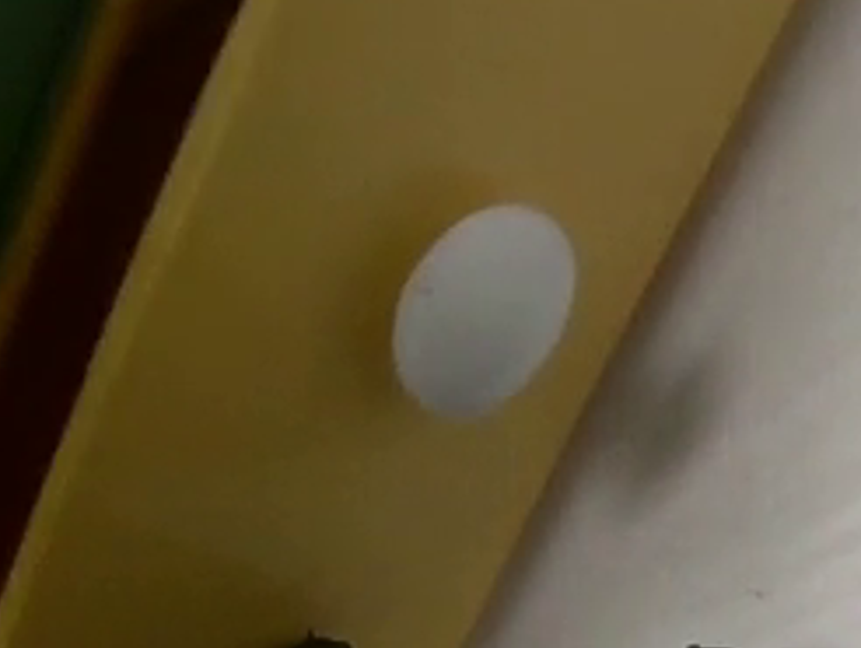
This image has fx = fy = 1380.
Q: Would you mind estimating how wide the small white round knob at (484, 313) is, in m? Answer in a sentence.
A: Width-wise, the small white round knob at (484, 313) comes in at 0.020 metres.
